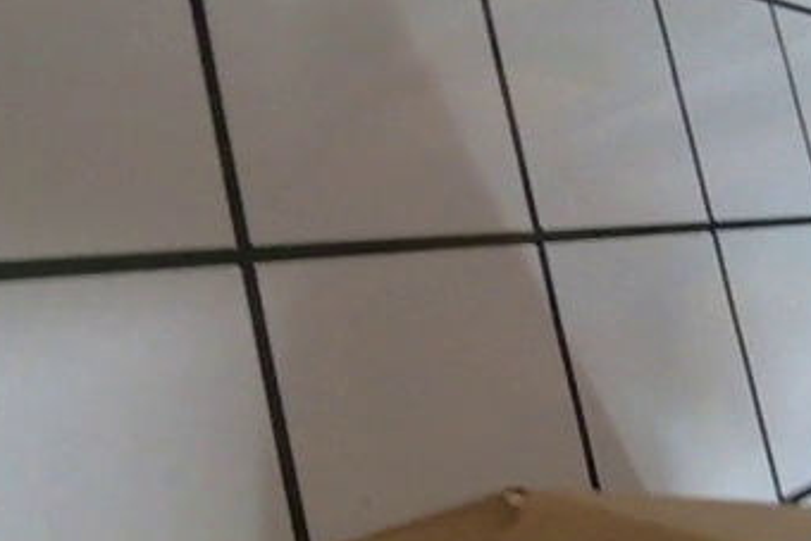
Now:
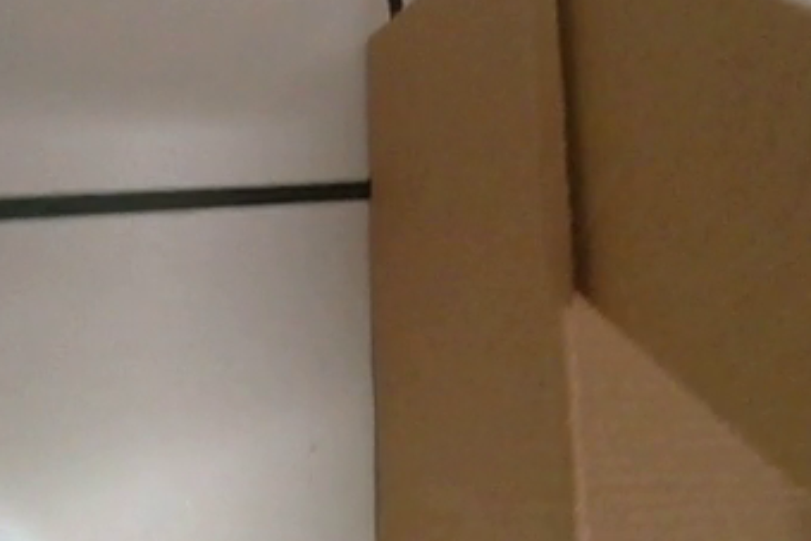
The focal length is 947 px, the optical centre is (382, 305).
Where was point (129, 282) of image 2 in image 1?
out of view
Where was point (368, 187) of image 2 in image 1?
out of view
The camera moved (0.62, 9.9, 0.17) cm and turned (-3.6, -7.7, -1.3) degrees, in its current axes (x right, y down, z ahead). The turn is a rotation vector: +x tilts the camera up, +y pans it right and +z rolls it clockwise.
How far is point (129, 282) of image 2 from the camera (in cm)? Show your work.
In image 1: out of view, so can't triangulate
Depth ≈ 15.5 cm
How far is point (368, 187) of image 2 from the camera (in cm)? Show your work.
In image 1: out of view, so can't triangulate
Depth ≈ 18.5 cm
